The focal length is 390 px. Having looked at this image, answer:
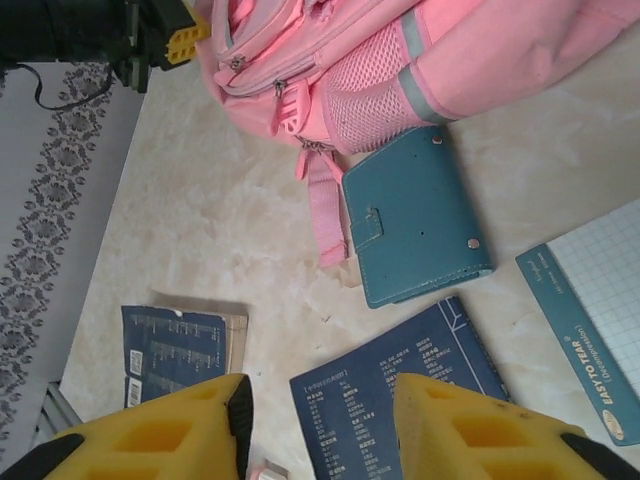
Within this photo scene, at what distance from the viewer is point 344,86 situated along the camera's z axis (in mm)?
265

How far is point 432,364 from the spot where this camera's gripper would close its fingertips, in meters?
0.15

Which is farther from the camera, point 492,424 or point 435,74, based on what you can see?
point 435,74

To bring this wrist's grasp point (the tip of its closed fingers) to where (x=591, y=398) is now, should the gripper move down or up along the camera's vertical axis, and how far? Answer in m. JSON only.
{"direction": "down", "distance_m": 0.033}

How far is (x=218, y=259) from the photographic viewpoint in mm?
405

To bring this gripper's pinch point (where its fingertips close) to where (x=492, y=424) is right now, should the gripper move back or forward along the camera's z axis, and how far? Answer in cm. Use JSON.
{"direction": "back", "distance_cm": 2.3}

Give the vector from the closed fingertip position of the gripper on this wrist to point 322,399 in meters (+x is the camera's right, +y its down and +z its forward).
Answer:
(0.001, 0.069, 0.171)

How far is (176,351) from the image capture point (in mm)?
384

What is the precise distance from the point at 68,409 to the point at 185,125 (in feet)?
1.47

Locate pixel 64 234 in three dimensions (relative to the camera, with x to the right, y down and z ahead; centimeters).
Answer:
(-41.6, -1.6, 63.5)

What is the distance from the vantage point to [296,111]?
0.30m

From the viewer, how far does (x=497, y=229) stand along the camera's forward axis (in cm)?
22.7

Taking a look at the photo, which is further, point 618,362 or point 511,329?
point 511,329

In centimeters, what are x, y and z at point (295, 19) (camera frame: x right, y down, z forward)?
(-1.8, -16.4, 28.5)

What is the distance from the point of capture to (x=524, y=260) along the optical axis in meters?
0.20

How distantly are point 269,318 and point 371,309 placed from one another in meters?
0.10

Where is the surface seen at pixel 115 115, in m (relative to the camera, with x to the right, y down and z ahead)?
(-0.351, -0.221, 0.669)

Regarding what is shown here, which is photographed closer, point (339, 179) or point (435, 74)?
point (435, 74)

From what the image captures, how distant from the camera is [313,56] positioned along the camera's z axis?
26.9 cm

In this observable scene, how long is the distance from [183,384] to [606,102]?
1.264 feet

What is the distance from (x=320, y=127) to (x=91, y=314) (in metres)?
0.50

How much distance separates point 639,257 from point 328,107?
0.20 m

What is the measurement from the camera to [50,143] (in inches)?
23.95

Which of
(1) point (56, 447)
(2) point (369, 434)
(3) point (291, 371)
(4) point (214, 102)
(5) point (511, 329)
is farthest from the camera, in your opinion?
(4) point (214, 102)

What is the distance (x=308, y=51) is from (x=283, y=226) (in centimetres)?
14.4

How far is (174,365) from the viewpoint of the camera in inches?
15.07

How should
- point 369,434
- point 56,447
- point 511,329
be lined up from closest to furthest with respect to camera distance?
point 56,447, point 511,329, point 369,434
